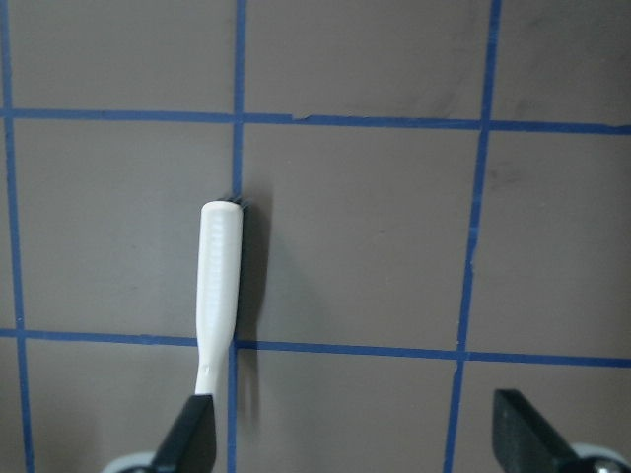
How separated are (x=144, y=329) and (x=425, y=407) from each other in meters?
0.32

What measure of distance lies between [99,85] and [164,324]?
25.6 cm

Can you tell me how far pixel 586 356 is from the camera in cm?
47.8

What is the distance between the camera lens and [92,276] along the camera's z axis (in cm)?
49.0

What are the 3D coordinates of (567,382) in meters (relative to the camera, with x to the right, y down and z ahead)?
(0.262, 0.159, 0.483)

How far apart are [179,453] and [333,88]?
39.1 cm

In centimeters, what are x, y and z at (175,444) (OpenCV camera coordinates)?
(-3.6, 5.3, 11.4)

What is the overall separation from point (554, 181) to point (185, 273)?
1.272ft

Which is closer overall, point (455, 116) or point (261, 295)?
point (455, 116)

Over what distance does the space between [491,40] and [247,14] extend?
23.4 cm

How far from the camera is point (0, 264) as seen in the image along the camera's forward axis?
1.620 feet

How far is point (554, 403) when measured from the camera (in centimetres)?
48.8

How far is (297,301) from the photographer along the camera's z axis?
1.584 feet

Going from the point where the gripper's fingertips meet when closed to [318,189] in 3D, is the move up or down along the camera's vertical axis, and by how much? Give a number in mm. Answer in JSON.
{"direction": "up", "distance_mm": 104}

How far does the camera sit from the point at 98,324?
49.9 centimetres

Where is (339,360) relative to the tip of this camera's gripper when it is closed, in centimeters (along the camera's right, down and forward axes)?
(0.9, 7.7, 33.2)

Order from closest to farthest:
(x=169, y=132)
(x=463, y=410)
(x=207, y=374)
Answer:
(x=207, y=374)
(x=169, y=132)
(x=463, y=410)

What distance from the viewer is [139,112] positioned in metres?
0.46

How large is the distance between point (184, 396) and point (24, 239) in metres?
0.24

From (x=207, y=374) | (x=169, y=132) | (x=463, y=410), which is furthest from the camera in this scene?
(x=463, y=410)

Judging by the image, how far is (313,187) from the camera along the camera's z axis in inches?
18.21

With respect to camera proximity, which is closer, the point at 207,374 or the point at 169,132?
the point at 207,374

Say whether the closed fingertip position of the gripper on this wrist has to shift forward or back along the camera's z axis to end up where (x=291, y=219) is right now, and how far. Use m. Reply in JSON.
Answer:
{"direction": "forward", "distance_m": 0.309}

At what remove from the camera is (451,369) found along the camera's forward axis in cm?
48.7

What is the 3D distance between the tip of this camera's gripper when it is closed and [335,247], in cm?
31.5

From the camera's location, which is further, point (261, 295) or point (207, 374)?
point (261, 295)

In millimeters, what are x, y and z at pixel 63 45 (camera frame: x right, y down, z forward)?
(-256, -186, 449)
